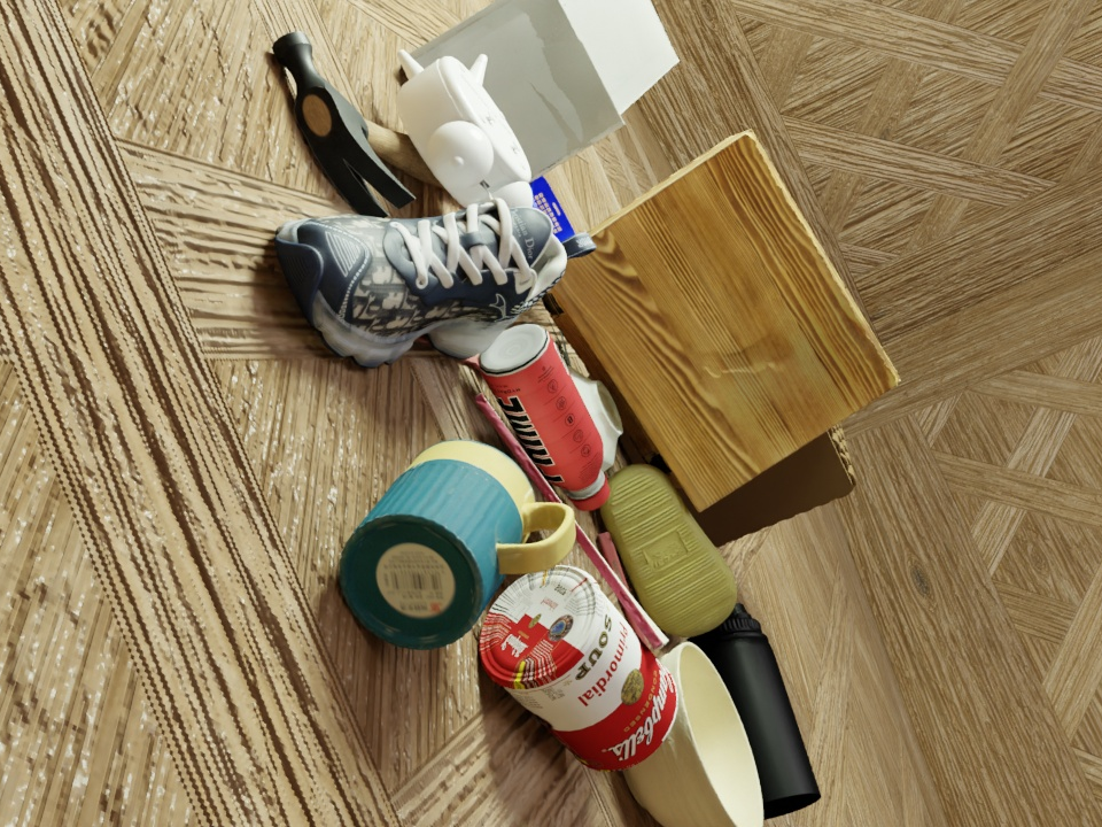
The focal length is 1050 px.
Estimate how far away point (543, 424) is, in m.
0.843
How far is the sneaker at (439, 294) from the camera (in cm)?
70.2
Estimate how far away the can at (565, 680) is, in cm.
68.1
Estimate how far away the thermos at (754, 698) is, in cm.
103.6
